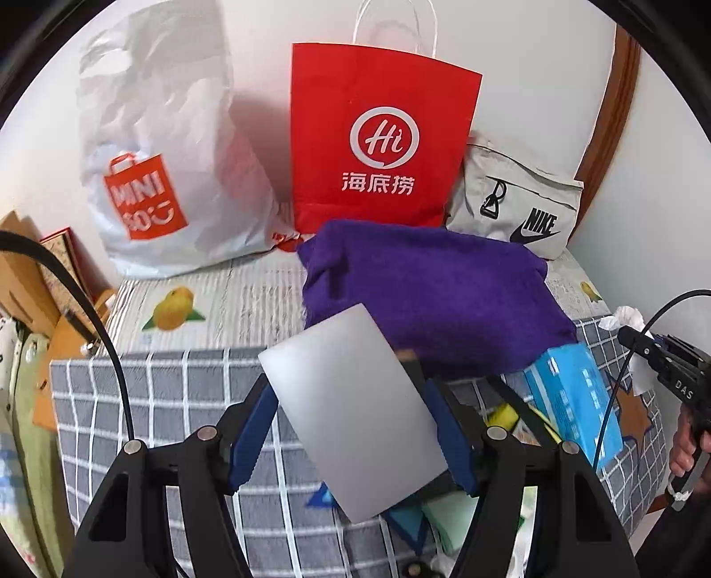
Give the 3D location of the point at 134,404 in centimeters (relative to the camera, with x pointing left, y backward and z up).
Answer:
(21.7, -19.9, -9.6)

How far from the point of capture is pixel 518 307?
0.342 meters

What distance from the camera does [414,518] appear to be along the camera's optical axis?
0.591 ft

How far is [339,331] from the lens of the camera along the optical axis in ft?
0.367

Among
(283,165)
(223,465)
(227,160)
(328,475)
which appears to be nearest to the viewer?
(223,465)

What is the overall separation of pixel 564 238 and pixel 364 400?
569 mm

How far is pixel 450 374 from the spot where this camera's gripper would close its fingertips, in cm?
16.7

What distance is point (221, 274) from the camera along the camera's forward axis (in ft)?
1.068

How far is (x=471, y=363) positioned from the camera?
245mm

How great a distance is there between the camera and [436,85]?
22.6 centimetres

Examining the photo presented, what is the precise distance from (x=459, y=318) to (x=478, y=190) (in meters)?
0.214

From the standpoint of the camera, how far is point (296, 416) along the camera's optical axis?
0.095 metres

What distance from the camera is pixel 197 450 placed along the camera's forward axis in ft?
0.199

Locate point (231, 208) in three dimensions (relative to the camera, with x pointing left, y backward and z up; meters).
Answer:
(0.130, -0.264, 0.110)

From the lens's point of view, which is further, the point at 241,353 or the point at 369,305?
the point at 369,305

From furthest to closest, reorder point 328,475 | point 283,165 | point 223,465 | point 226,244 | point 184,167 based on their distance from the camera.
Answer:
1. point 283,165
2. point 226,244
3. point 184,167
4. point 328,475
5. point 223,465

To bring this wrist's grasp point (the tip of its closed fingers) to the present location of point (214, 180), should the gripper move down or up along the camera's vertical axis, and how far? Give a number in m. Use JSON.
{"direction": "up", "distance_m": 0.159}

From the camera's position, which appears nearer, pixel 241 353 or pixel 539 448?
pixel 539 448

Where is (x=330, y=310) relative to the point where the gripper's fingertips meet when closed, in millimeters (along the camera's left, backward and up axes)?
(18, -123, 34)

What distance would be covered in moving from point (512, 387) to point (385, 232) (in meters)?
0.261

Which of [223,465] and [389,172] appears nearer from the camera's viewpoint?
[223,465]

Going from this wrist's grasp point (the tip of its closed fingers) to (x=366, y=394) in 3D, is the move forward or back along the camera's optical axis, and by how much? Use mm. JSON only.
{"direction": "back", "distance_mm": 28}

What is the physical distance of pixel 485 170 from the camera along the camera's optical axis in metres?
0.348

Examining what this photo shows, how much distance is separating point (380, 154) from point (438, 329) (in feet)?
0.738

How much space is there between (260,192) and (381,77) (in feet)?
0.661

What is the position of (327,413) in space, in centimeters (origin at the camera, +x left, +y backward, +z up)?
(0.9, -9.7, -3.9)

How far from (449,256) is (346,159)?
20.7 centimetres
